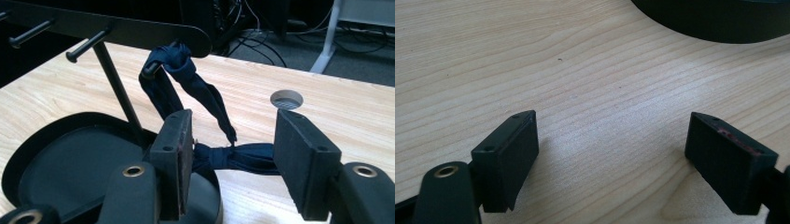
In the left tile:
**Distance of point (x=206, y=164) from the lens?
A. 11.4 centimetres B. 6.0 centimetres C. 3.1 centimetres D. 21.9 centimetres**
D

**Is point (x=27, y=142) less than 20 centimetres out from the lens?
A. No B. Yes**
A

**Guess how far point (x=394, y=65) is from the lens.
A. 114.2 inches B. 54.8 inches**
B

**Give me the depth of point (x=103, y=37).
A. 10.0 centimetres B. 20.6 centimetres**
B

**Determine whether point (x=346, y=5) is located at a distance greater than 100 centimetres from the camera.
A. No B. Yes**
B

